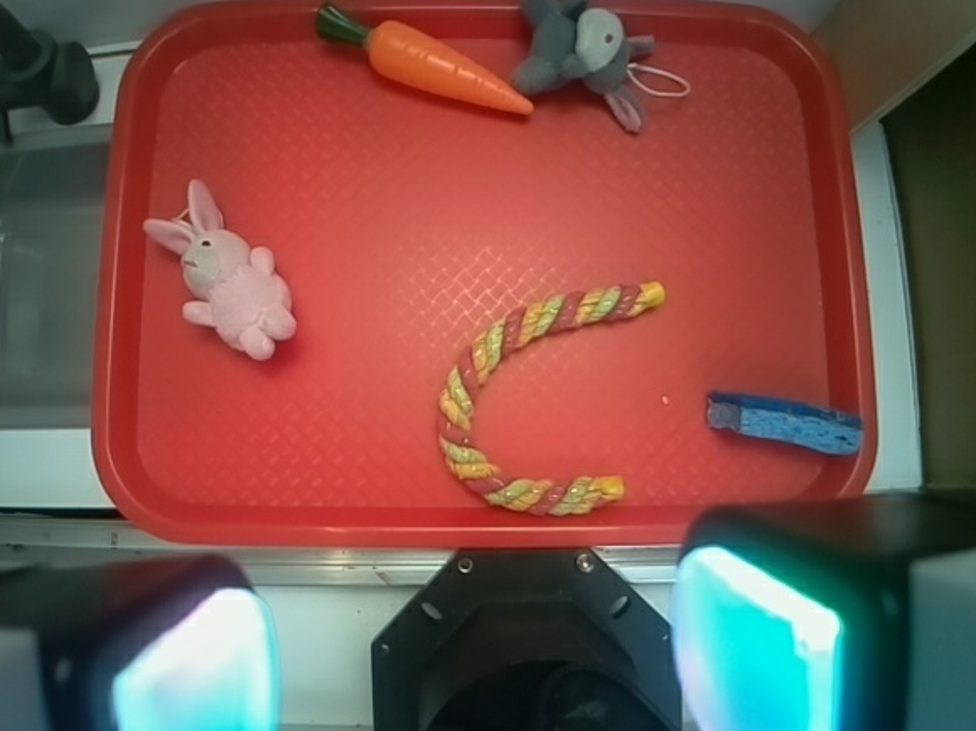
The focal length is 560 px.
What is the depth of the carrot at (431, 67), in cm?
32.0
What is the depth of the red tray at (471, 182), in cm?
31.3
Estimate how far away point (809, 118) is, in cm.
31.9
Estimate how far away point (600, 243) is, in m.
0.314
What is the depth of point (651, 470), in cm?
30.3
